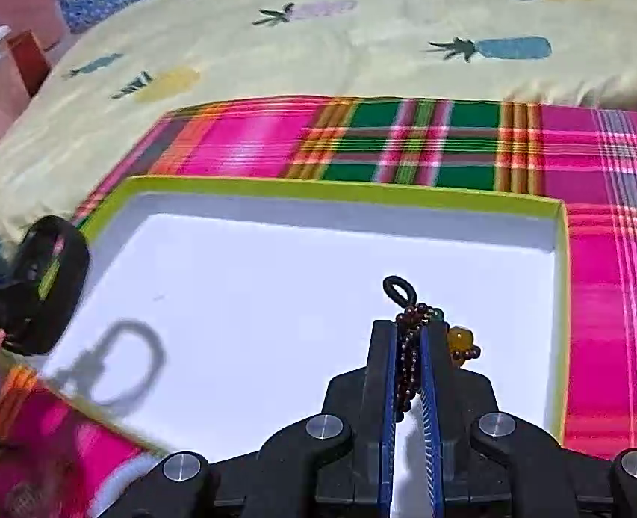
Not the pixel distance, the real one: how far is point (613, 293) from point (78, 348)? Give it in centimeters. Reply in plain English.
Around 29.7 cm, point to point.
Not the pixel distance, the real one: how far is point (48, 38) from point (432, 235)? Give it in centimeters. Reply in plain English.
Around 154.2 cm, point to point.
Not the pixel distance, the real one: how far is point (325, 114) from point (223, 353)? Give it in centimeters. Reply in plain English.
Around 21.1 cm, point to point.
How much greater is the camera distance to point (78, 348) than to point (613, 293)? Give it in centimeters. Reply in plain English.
6.6 cm farther.
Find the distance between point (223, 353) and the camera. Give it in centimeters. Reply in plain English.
Close to 22.4 cm.
